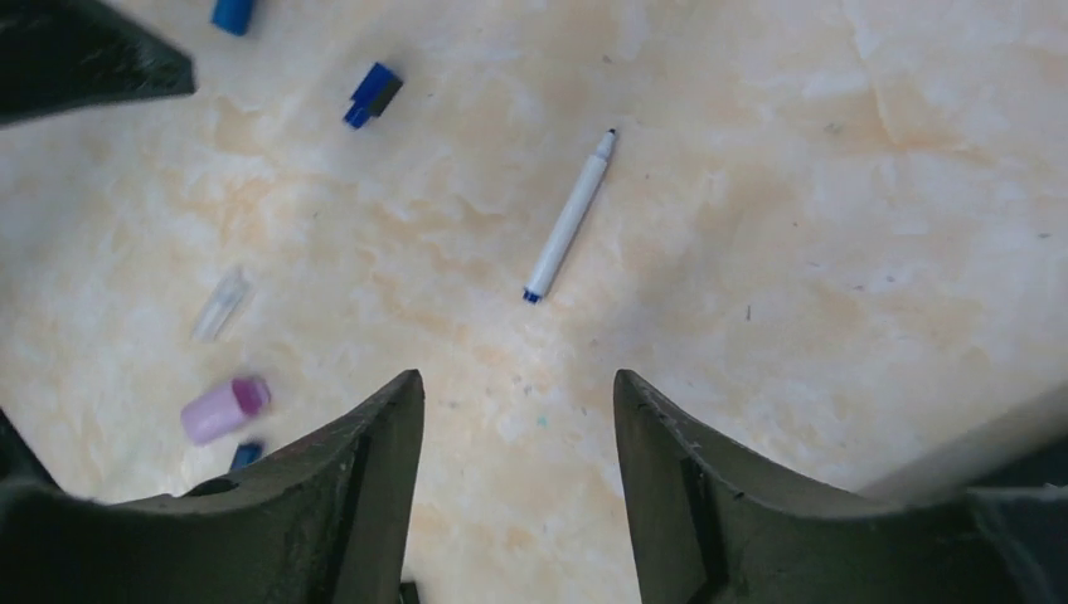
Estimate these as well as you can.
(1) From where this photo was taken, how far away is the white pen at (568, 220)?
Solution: 24.7 centimeters.
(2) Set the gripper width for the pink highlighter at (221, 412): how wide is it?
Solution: 2.2 centimeters.
